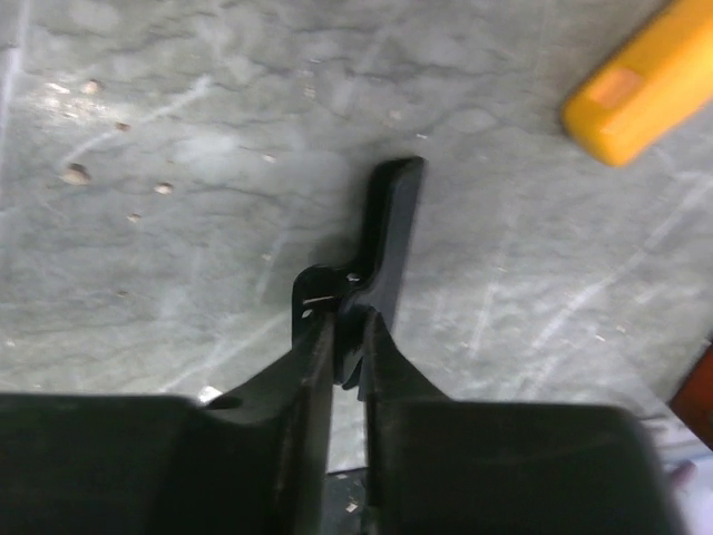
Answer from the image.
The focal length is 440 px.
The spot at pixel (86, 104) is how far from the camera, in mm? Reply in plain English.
The spot at pixel (86, 104) lies at roughly 107 millimeters from the camera.
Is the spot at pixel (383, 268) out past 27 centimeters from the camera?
No
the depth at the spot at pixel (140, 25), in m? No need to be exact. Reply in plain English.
Seen from the camera, the spot at pixel (140, 25) lies at a depth of 0.10 meters.
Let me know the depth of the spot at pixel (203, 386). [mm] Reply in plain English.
The range from the camera to the spot at pixel (203, 386) is 172 millimeters.
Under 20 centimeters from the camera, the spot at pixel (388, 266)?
Yes
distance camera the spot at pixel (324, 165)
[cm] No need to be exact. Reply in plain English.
The camera sees the spot at pixel (324, 165) at a depth of 13 centimeters.
